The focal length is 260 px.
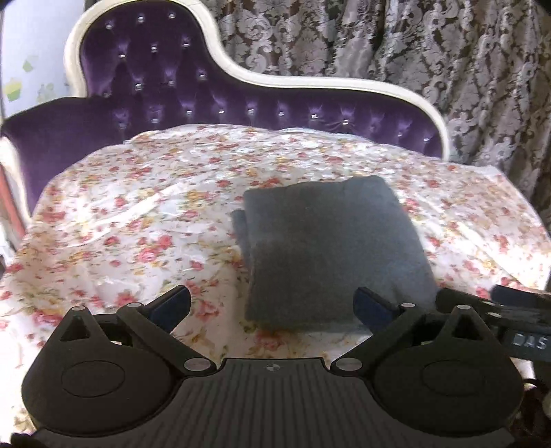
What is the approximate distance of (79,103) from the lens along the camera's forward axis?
0.462m

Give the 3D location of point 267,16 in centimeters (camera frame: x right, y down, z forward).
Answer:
(-1.4, -61.7, 55.4)

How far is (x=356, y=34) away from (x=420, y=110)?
0.303 metres

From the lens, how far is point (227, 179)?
16.62 inches

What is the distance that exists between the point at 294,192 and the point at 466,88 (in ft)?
2.404

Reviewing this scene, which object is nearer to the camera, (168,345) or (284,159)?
(168,345)

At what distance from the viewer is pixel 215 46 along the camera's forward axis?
612mm

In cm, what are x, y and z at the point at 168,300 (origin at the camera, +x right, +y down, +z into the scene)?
(-4.8, 3.3, 10.9)

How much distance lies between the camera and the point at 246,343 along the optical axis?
195 millimetres

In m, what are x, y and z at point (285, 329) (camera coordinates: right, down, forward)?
(0.011, 0.085, 0.206)

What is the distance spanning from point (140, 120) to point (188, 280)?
61.2 centimetres

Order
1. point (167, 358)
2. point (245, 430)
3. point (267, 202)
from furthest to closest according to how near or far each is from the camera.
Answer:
point (267, 202)
point (167, 358)
point (245, 430)

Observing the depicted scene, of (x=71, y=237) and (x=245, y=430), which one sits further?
(x=71, y=237)

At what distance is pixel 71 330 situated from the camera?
0.216ft

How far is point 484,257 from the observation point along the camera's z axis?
0.277 m

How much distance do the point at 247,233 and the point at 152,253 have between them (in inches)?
4.58

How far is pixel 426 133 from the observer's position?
0.661 metres

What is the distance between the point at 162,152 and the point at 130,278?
1.158 ft

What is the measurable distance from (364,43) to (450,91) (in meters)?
0.338

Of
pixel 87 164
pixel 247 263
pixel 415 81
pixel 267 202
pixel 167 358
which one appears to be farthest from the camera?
pixel 415 81

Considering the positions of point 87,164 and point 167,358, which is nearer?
point 167,358

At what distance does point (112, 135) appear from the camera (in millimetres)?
575

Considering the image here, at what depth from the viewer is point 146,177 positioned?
41.2 cm
